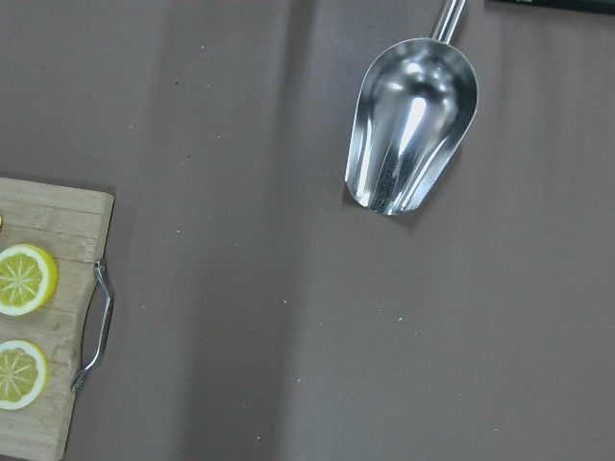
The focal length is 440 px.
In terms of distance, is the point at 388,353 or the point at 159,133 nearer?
the point at 388,353

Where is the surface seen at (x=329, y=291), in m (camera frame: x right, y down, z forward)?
(0.018, 0.056, 0.395)

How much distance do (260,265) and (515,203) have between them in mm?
233

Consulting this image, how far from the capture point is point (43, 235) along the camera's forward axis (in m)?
0.399

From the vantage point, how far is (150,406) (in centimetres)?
39.2

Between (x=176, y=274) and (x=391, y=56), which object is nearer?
(x=391, y=56)

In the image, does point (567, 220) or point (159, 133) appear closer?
point (567, 220)

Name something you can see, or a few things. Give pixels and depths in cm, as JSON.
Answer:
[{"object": "metal scoop", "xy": [412, 126], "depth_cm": 38.0}]

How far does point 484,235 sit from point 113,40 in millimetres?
397

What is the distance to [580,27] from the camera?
409mm

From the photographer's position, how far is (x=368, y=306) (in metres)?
0.391

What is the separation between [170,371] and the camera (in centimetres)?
39.5

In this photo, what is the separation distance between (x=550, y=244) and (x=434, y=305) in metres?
0.114

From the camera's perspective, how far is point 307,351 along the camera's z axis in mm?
390

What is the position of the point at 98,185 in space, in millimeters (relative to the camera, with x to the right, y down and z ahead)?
(-198, -41, 418)

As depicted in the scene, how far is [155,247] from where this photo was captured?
408 millimetres

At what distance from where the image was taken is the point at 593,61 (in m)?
0.404

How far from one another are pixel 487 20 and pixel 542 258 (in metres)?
0.226
